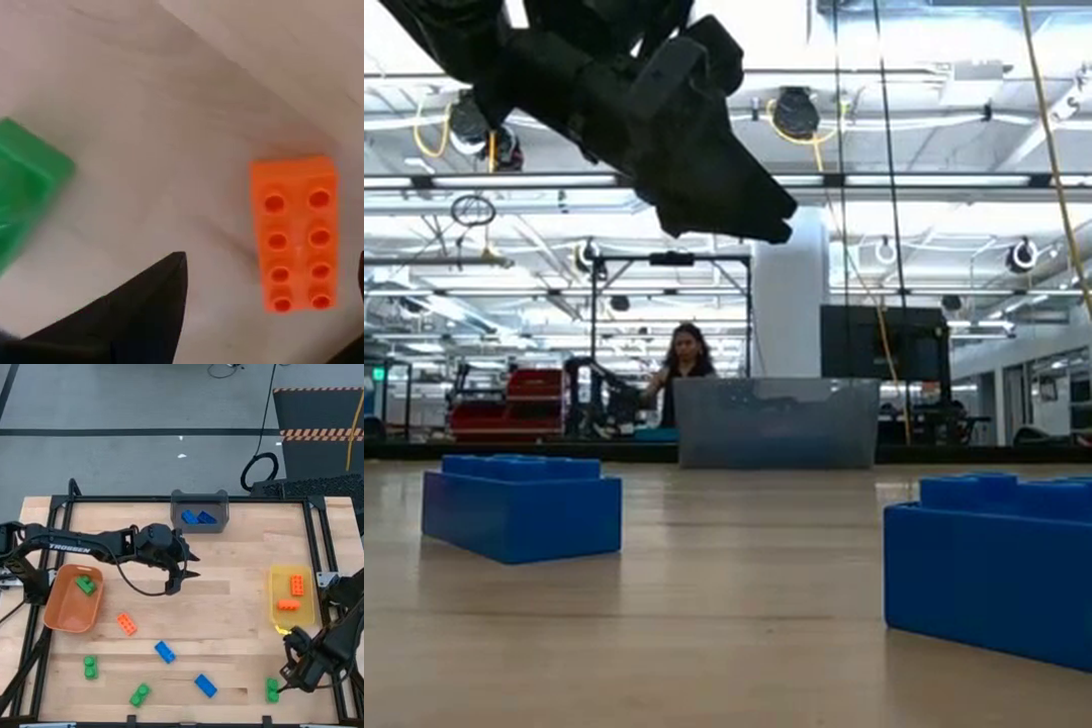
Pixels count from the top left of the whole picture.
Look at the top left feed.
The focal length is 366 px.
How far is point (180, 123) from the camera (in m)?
0.14
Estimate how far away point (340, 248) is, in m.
0.17
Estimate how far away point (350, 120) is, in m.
0.14
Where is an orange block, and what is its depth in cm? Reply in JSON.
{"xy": [293, 233], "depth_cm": 14.1}
